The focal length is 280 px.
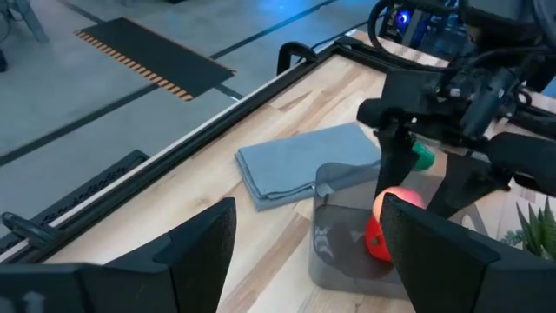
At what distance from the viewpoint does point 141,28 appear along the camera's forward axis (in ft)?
8.831

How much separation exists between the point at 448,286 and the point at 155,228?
0.371 meters

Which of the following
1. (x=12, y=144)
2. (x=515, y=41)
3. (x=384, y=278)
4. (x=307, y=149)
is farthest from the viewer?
(x=12, y=144)

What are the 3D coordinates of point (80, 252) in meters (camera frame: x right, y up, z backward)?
(-0.245, -0.114, -0.341)

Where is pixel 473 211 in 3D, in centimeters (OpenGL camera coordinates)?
(23.2, -6.3, -33.6)

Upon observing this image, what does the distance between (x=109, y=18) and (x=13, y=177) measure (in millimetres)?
2026

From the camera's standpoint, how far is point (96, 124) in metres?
1.745

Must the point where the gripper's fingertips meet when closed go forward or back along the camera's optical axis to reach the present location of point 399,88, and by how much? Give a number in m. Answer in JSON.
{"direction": "forward", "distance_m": 0.129}

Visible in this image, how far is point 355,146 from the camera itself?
49.2cm

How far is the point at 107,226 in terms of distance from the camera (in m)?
0.366

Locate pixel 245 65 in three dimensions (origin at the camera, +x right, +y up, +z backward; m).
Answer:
(-0.297, 0.790, -2.367)

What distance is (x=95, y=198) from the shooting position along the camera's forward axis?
1.213 ft

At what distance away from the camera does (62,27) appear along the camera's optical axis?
256.6 cm

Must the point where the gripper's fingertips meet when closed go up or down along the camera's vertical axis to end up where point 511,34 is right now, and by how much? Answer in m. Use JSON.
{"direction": "up", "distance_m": 0.108}

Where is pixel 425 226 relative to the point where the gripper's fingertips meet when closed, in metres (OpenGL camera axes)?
(0.030, 0.001, 0.033)

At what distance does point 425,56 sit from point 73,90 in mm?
2207

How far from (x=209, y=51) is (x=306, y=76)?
2.093m

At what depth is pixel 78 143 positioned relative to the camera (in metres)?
1.631

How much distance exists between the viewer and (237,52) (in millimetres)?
2518

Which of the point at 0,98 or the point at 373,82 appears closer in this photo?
the point at 373,82

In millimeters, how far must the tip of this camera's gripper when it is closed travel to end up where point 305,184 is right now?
319

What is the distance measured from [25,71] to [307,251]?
2.667 metres

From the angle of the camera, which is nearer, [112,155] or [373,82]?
[373,82]

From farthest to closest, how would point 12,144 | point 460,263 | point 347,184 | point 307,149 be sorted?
point 12,144 → point 307,149 → point 347,184 → point 460,263

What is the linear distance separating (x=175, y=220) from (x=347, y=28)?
10.572 feet

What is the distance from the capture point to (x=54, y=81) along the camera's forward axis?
2014 mm

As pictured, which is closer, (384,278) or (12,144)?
(384,278)
